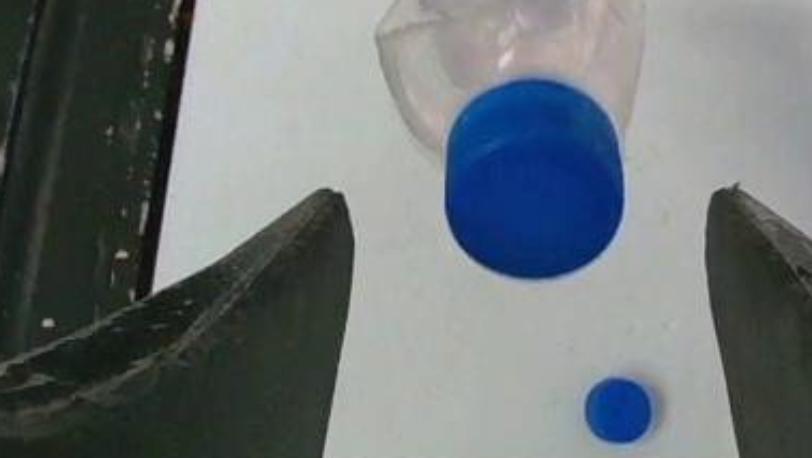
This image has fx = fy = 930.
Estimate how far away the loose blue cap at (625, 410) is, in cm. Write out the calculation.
Actual size ≈ 3.4 cm
Endpoints: (585, 410), (656, 410)
Size in pixels = 656 - 585 = 71 px
Distance from the camera = focal length * actual size / size in pixels = 930 * 3.4 / 71 = 44.5 cm
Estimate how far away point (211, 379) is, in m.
0.086
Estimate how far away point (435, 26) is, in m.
0.198
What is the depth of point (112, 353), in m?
0.083
